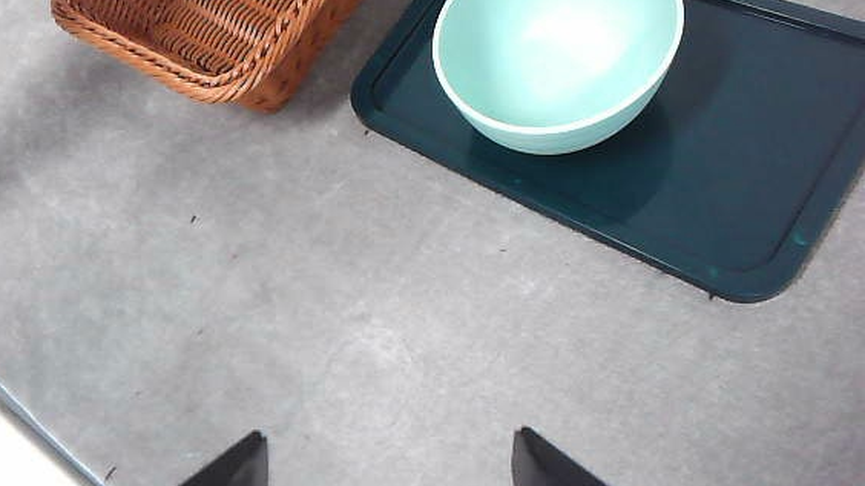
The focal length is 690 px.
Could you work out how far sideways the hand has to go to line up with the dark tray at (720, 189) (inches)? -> Probably 6.5 in to the right.
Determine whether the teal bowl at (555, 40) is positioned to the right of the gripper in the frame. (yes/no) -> yes
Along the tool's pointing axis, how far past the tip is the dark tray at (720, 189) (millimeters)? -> 235 mm along the approach axis.
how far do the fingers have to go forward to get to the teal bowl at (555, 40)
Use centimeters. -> About 31.3 cm along the axis.
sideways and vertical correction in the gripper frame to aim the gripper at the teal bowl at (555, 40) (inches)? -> Move the gripper 3.8 in to the right and 2.4 in up.
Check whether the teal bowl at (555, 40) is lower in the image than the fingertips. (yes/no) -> No.
